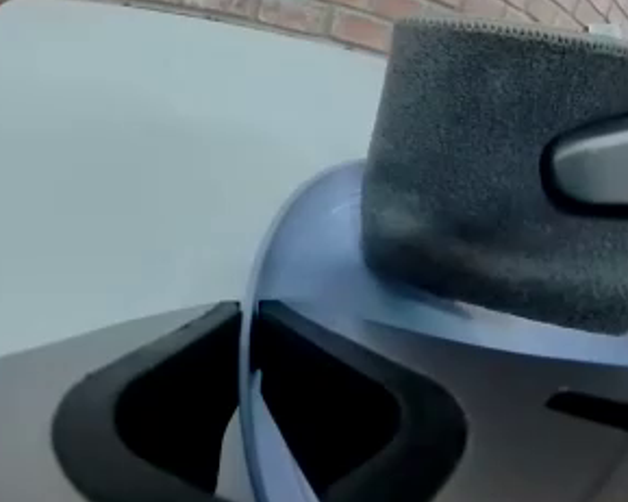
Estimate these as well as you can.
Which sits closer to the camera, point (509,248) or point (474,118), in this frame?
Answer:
point (474,118)
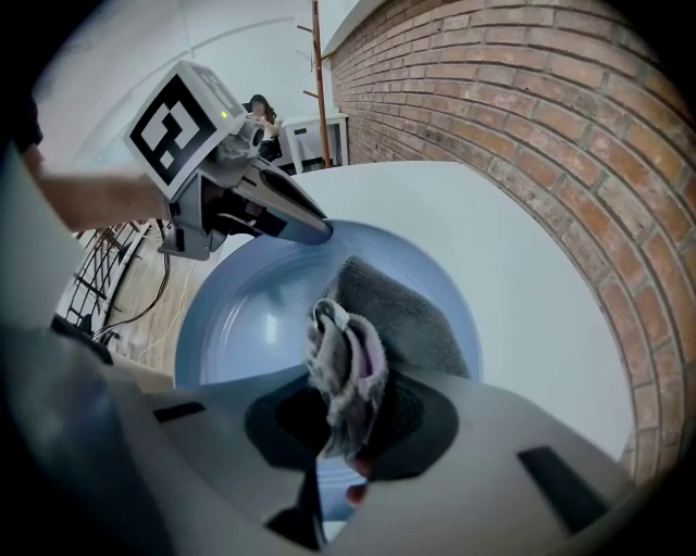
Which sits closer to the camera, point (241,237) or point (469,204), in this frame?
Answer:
point (241,237)
